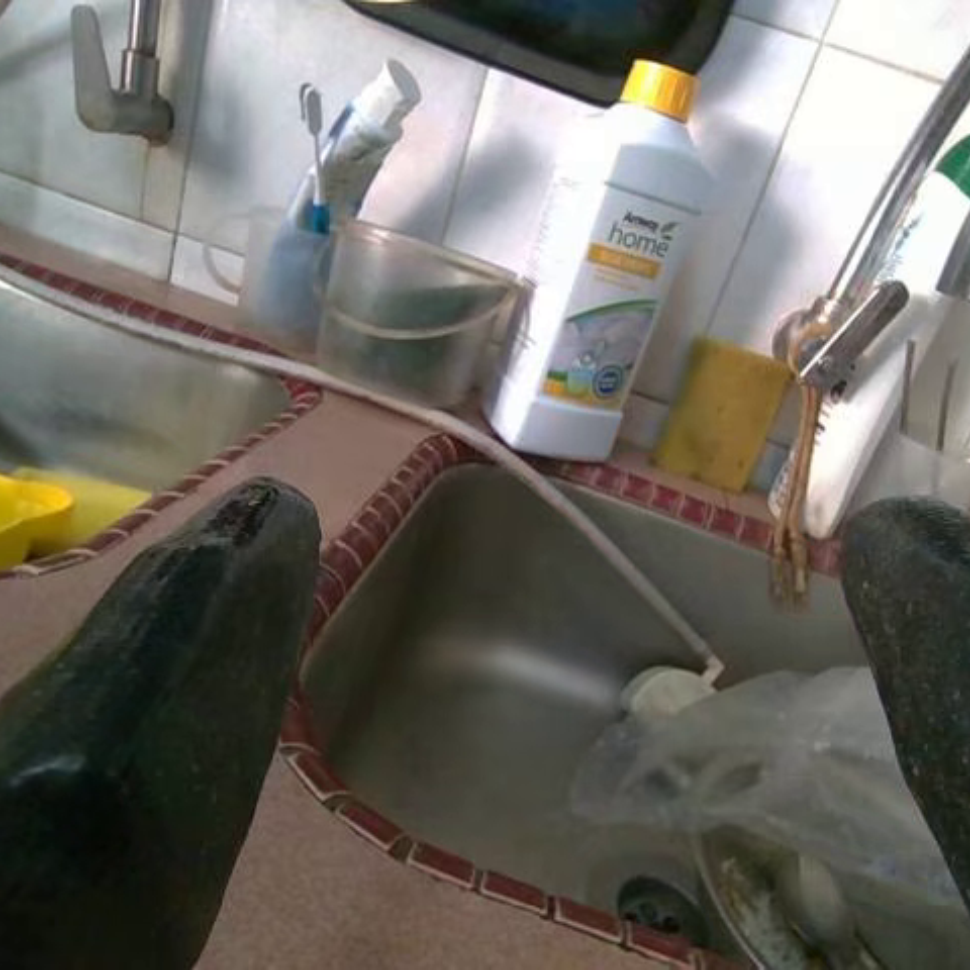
Query: How wide is the yellow sponge located at (734, 389), so I know how far to open the claw, in cm? Tell me briefly.
Result: Best guess: 6.1cm.
Query: Compute the depth of the yellow sponge located at (734, 389) in camera coordinates. [cm] Tell me briefly.
Result: Maybe 52.5cm.
